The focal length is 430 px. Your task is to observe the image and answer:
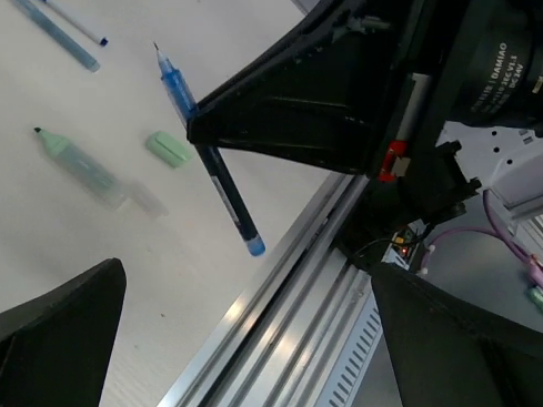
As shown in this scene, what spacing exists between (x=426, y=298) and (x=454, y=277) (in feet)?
1.966

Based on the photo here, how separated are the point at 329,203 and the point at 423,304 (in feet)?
1.517

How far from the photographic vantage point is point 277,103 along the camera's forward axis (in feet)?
0.614

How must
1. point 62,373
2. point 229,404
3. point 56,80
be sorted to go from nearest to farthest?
point 62,373
point 229,404
point 56,80

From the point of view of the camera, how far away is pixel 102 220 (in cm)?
39.3

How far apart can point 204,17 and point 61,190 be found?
1.069 feet

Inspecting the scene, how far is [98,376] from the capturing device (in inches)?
4.99

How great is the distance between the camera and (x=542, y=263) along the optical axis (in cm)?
81.6

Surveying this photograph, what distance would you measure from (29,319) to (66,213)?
31.5 cm

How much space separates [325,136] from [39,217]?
0.282 meters

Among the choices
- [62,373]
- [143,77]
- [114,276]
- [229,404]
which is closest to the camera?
[62,373]

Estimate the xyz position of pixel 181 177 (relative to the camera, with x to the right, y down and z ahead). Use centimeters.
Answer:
(-9.6, -2.7, 46.0)

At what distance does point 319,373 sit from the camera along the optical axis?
458mm

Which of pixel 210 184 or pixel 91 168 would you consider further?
pixel 210 184

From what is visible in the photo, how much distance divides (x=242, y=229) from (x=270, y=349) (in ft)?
0.824

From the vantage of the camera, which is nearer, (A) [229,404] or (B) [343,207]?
(A) [229,404]

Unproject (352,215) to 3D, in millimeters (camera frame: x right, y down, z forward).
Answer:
(106, 16, 571)

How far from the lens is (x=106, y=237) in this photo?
38.9 centimetres

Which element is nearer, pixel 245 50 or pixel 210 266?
pixel 210 266

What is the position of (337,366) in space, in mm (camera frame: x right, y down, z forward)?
(72, 180, 474)

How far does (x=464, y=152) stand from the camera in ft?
1.580

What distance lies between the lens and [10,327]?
86 millimetres

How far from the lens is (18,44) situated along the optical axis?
0.416 meters
